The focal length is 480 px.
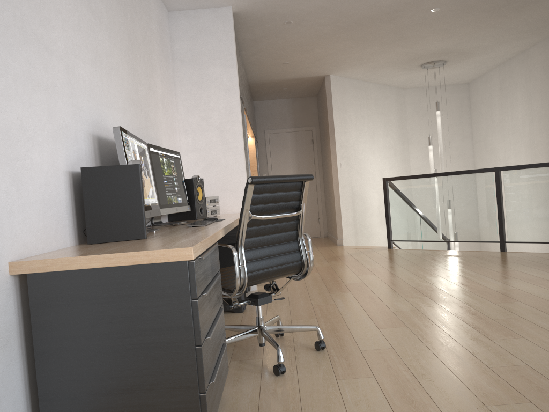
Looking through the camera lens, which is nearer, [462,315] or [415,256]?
[462,315]

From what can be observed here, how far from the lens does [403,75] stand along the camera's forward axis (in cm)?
793

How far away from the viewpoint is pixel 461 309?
3.27 m

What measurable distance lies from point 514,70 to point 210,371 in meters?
7.39

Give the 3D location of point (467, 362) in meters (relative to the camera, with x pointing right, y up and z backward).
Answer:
(0.95, -0.76, -2.33)

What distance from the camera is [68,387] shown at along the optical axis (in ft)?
5.04

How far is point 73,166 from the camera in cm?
209

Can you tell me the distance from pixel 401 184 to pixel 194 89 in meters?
3.32

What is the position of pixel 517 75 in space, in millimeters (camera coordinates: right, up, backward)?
(3711, 1993, -7257)

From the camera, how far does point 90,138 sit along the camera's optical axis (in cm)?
231

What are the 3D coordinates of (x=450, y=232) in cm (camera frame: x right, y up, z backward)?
(225, -34, -609)

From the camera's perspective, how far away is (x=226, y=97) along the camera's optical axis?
4511 millimetres

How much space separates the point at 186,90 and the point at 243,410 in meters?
3.26

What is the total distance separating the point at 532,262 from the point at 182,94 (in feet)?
12.7

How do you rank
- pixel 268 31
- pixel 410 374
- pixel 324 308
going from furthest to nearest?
pixel 268 31, pixel 324 308, pixel 410 374

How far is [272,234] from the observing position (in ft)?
8.35

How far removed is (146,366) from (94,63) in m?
1.63

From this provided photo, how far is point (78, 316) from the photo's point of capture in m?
1.53

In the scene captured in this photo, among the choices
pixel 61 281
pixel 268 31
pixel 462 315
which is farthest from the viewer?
pixel 268 31

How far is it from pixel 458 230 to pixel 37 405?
5.40 meters

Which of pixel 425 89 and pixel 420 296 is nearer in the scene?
pixel 420 296

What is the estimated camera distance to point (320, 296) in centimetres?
403

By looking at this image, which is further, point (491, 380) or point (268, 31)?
point (268, 31)
